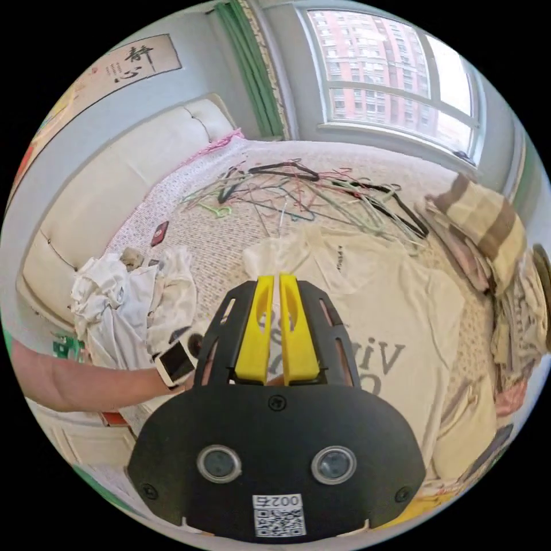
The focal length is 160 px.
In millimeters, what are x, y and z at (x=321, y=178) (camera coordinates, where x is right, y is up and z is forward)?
(185, 431, 597)

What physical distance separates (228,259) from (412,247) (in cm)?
56.1

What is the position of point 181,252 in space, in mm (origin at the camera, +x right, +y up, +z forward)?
(-348, 93, 514)

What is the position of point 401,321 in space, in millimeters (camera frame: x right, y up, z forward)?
(282, -98, 294)

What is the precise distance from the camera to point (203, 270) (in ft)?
1.565

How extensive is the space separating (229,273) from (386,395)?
0.495 metres

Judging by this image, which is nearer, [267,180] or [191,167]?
[267,180]

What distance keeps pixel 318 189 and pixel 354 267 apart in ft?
1.227

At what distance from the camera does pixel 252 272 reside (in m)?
0.435

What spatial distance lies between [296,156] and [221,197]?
0.516 metres

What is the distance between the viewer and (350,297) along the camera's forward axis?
13.67 inches

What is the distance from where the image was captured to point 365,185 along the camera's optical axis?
511 mm

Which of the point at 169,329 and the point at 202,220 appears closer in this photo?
the point at 169,329

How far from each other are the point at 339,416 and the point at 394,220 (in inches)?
22.72

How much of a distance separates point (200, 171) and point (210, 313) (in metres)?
1.009

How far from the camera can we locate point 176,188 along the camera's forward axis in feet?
2.515

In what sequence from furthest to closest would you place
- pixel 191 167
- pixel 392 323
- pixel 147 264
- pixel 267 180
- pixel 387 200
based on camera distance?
pixel 191 167 → pixel 267 180 → pixel 147 264 → pixel 387 200 → pixel 392 323

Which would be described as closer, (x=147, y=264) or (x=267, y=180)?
(x=147, y=264)

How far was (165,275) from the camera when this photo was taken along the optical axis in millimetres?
469

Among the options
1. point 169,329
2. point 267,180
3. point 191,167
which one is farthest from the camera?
point 191,167

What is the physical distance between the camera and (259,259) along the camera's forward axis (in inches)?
17.85

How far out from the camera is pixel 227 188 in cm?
68.3

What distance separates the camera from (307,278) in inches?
15.38
